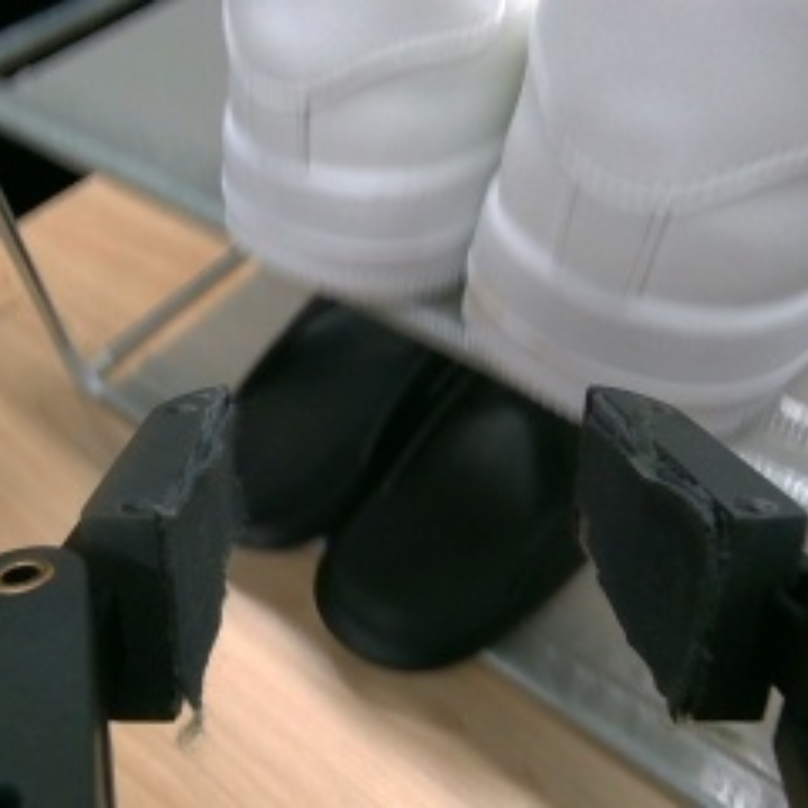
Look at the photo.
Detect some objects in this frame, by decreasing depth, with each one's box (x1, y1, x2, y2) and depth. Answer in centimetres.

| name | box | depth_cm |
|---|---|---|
| black slipper | [232, 300, 451, 549] | 38.4 |
| black slipper | [316, 370, 586, 670] | 33.8 |
| white shoe | [222, 0, 532, 303] | 17.0 |

